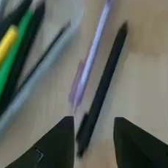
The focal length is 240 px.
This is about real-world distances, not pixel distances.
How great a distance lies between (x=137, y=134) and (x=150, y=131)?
6.54 inches

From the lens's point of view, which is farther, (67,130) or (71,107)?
(71,107)

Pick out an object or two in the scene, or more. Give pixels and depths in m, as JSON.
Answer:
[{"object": "dark pen", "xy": [104, 83], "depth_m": 0.243}, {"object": "green pen", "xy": [5, 71], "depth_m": 0.229}, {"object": "pale lilac pen", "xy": [91, 50], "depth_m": 0.254}]

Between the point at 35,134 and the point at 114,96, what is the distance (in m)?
0.088

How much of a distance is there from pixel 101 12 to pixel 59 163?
0.229 meters

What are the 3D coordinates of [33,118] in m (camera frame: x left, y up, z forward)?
(0.051, -0.035, 0.235)

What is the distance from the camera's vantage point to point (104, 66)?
0.831 ft

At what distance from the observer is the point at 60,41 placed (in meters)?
0.255

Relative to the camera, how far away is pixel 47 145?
76mm

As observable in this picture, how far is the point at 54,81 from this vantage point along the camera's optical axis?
9.66 inches

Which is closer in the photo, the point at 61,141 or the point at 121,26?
the point at 61,141

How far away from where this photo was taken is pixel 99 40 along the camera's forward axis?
258mm

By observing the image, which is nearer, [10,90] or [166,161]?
[166,161]

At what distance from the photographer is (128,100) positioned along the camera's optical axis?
24.7cm

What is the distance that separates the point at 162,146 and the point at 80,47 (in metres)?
0.193

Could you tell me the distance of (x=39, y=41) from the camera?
0.253 meters

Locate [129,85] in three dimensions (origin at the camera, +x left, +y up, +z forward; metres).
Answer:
(-0.047, -0.002, 0.250)

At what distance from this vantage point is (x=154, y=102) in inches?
9.78
